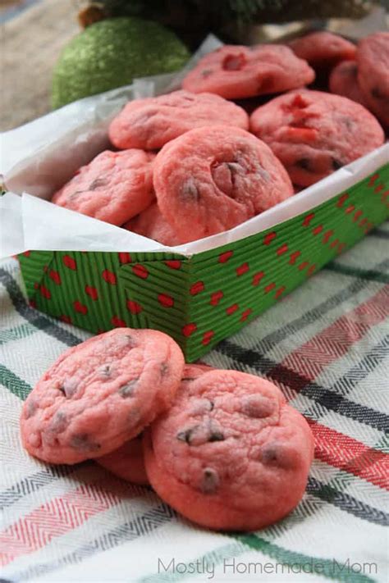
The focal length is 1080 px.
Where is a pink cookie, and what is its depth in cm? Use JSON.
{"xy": [229, 453], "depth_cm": 38.5}
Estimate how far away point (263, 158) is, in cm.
46.7
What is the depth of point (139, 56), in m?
0.607
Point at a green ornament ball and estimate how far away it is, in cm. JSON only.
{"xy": [114, 58], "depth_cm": 60.3}
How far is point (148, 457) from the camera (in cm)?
39.3
